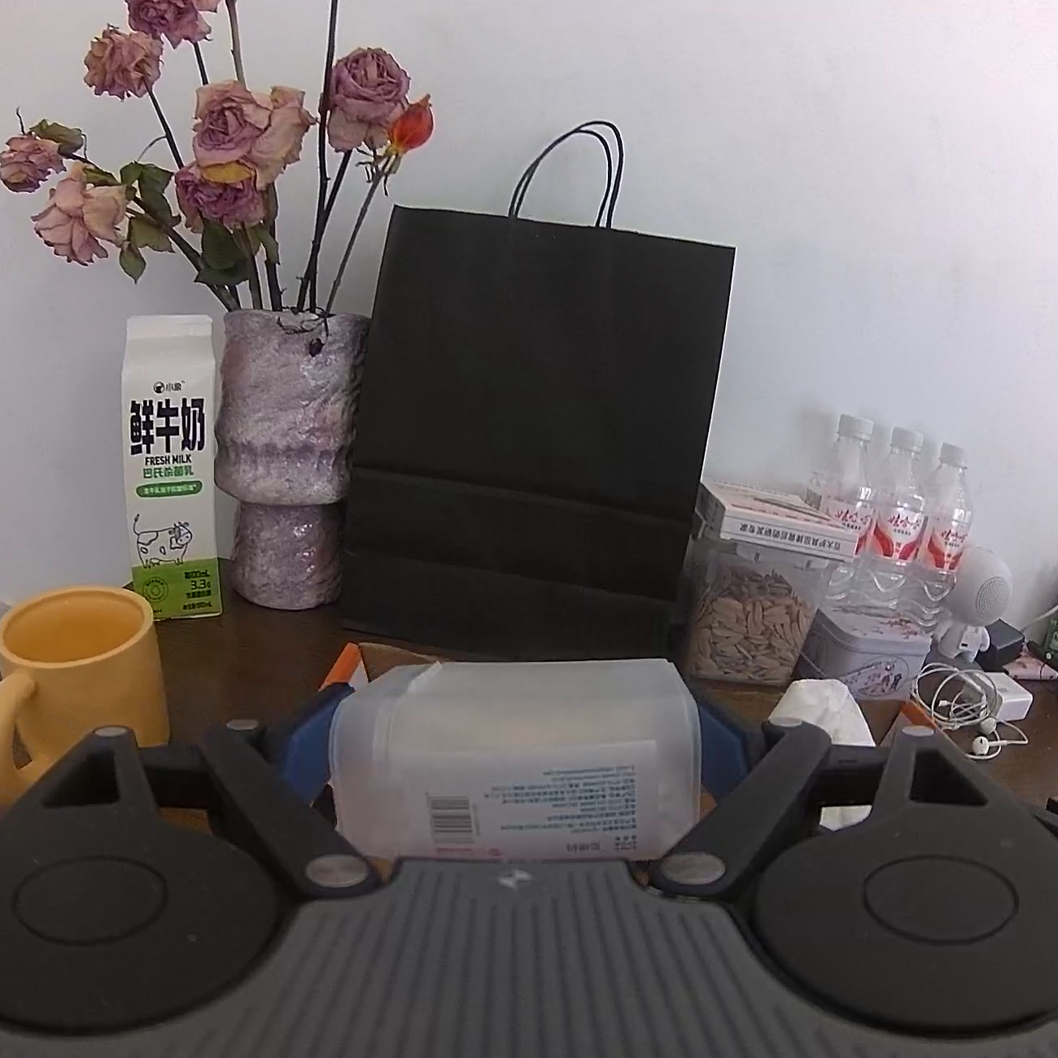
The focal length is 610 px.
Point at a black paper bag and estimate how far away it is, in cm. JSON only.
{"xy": [544, 365], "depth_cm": 41.2}
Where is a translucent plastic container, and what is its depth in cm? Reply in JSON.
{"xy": [544, 758], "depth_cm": 10.7}
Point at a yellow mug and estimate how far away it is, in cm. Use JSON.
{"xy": [42, 696], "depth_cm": 21.5}
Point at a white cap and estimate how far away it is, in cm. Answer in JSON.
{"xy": [852, 427], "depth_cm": 48.1}
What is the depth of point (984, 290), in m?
0.45
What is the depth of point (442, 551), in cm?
45.1
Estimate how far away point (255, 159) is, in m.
0.30
